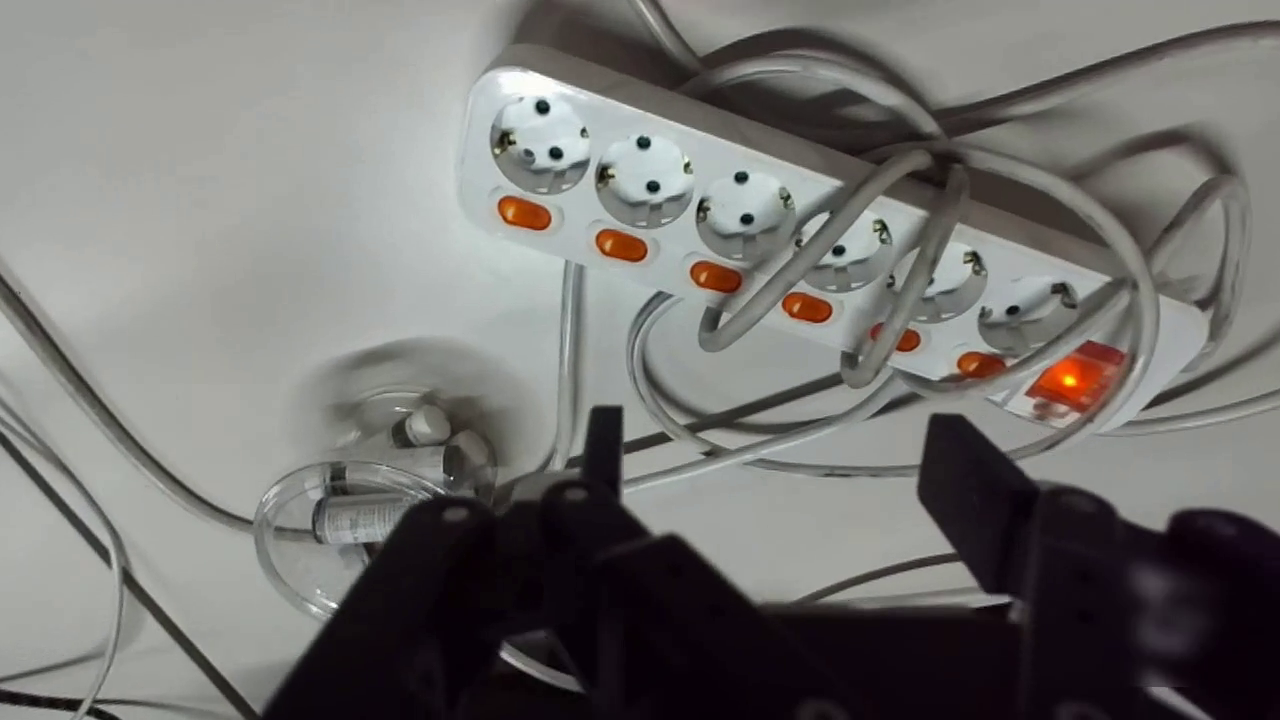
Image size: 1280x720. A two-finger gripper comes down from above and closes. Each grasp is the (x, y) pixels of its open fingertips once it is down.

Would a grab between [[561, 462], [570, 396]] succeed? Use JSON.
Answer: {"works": false, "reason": "too_narrow"}

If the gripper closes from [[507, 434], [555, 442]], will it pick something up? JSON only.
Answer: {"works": false, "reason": "finger_hits_object"}

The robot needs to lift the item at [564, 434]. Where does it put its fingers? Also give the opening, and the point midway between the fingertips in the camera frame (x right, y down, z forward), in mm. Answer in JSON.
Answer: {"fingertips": [[524, 424], [606, 436]], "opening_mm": 46, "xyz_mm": [-44, 37, 412]}

